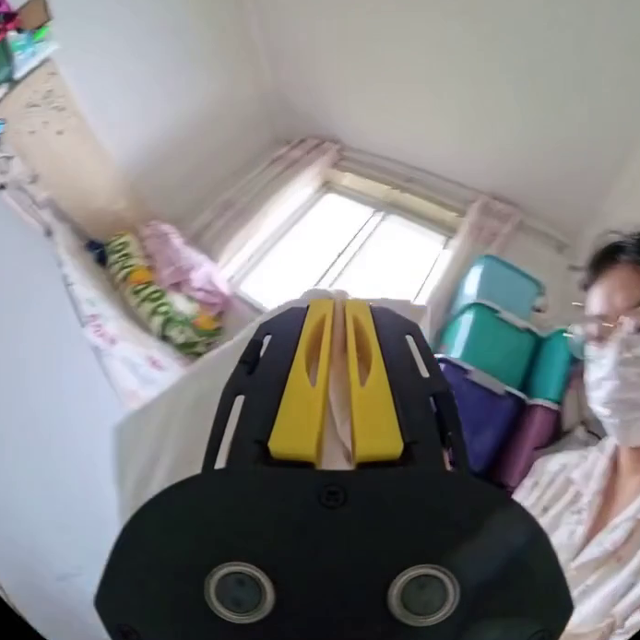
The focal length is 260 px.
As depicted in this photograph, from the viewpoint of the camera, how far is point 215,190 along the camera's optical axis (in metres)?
3.321

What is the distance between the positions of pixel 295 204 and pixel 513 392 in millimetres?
3337

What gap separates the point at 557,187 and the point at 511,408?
2242 mm

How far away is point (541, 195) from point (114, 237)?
460.3cm

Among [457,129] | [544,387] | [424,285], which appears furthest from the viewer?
[424,285]

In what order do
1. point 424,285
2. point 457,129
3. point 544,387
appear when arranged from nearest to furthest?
point 544,387, point 457,129, point 424,285

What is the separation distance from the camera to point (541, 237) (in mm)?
2339

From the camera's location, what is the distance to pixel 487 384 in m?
1.220

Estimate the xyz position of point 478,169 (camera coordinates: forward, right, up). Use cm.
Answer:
(211.9, 167.2, 157.6)

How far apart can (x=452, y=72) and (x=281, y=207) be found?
2.513 m

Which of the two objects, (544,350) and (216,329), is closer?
(544,350)

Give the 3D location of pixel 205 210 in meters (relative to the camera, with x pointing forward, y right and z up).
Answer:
(3.195, -1.616, 1.468)

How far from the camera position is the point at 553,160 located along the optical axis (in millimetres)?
1421

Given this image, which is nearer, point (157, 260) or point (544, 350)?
point (544, 350)

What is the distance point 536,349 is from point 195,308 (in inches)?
105.46

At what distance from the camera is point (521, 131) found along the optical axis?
1.414 m

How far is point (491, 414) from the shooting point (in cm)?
119.5

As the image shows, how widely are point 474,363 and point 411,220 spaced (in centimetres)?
241.0

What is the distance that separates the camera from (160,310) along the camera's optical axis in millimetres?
1865

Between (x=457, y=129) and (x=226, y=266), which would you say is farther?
(x=226, y=266)

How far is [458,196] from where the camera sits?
2582mm

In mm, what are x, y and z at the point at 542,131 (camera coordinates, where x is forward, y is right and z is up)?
(1267, 1864, 1544)

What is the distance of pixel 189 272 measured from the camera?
2.099 meters
